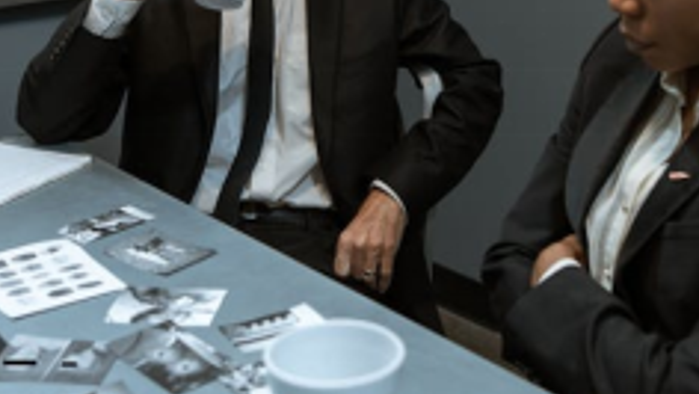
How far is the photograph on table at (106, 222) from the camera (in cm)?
163.4
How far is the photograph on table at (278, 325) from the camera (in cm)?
133.5
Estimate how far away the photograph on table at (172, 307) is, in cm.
138.9
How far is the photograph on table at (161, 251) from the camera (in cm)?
153.6
